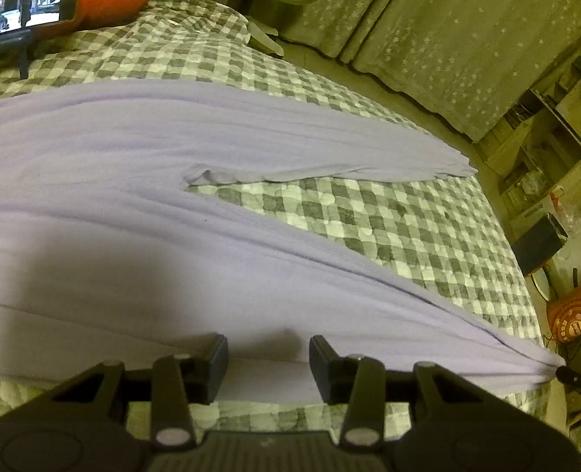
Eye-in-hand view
1. Judging from the image, how far is the lavender trousers at (x=107, y=203) from the grey-and-white checked quilt at (x=399, y=220)?
[A] 51.8 centimetres
[B] 26.1 centimetres
B
2. In this image, which is closer: the grey-and-white checked quilt at (x=399, y=220) or the lavender trousers at (x=107, y=203)?
[A] the lavender trousers
[B] the grey-and-white checked quilt
A
3. Along the viewing direction, how far away is the spot at (x=85, y=17)?
[A] 13.9 centimetres
[B] 6.5 centimetres
[C] 29.3 centimetres
[D] 3.1 centimetres
C
4. Tell me how far into the scene the spot at (x=150, y=89) sits, measured from the camera.
[A] 48.5 centimetres
[B] 25.9 centimetres
B
5. Which is nearer in depth, the spot at (x=197, y=165) or the spot at (x=205, y=330)?
[A] the spot at (x=197, y=165)
[B] the spot at (x=205, y=330)
B
6. What distance separates the spot at (x=274, y=150) from the camera?
[A] 27.9 centimetres
[B] 41.9 centimetres
A
